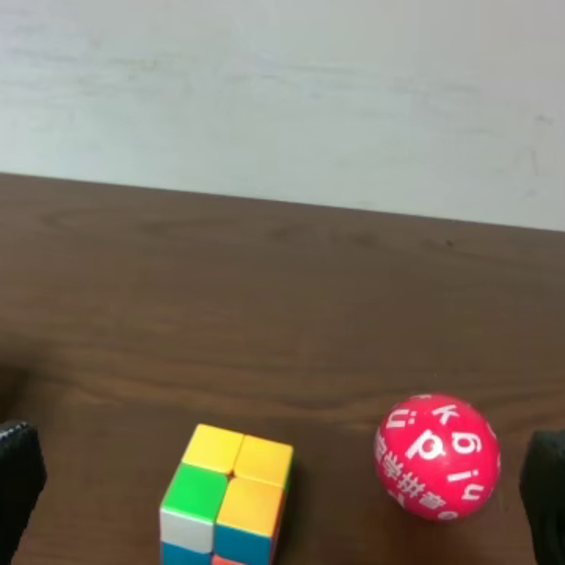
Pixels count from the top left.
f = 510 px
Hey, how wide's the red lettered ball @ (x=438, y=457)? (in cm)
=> Around 5.9 cm
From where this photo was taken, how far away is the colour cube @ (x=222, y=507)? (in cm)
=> Around 21.2 cm
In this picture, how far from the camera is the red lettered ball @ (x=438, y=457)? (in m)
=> Around 0.241 m
